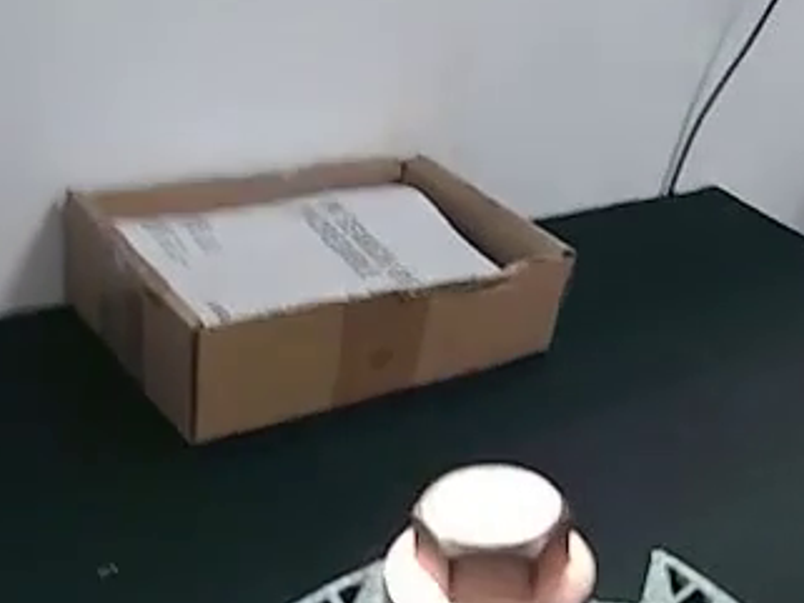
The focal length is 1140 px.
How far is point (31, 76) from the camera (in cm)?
44.1
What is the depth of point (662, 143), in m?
0.74
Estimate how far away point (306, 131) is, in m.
0.54
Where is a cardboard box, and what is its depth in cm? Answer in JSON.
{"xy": [249, 374], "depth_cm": 40.5}
